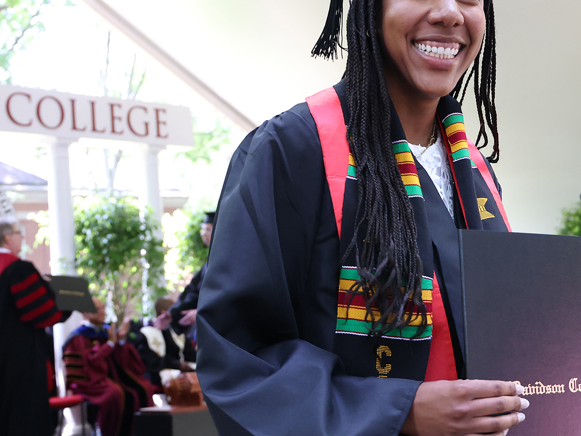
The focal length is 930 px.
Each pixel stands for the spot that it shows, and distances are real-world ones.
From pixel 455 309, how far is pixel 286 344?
23cm

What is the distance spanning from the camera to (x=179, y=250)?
12.7 metres

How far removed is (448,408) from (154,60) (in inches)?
426

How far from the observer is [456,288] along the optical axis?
124cm

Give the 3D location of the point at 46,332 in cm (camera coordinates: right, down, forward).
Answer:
(-184, 86, 710)

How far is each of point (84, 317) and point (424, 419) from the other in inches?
357

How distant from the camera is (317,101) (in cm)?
135

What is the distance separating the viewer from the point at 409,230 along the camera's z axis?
1.22 m

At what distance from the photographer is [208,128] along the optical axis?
79.4ft

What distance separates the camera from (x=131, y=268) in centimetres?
1059

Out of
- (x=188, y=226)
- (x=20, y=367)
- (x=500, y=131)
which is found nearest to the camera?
(x=20, y=367)

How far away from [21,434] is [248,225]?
589 centimetres

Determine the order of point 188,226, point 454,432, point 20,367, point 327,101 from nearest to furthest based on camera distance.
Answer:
1. point 454,432
2. point 327,101
3. point 20,367
4. point 188,226

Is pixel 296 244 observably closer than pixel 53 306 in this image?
Yes

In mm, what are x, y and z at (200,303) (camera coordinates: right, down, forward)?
(-114, 108, 1189)

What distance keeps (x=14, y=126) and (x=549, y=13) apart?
5.32 m

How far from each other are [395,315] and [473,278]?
4.6 inches

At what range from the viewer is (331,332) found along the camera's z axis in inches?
47.5

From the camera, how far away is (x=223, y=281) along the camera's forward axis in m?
1.17

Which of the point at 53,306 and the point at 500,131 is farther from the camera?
the point at 500,131

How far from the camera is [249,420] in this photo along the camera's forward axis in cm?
111

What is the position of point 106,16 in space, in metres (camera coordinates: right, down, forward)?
(-2.13, -2.33, 10.78)

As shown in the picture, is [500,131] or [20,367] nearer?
[20,367]
